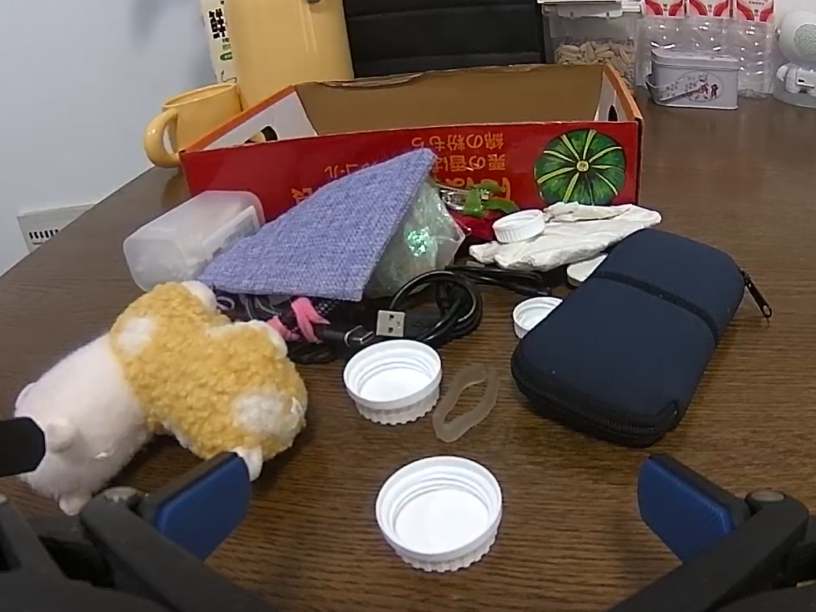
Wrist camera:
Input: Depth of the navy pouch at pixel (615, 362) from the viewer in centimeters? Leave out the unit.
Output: 22.6
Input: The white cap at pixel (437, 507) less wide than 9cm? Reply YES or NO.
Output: YES
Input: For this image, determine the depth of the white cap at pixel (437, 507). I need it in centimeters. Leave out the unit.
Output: 19.6
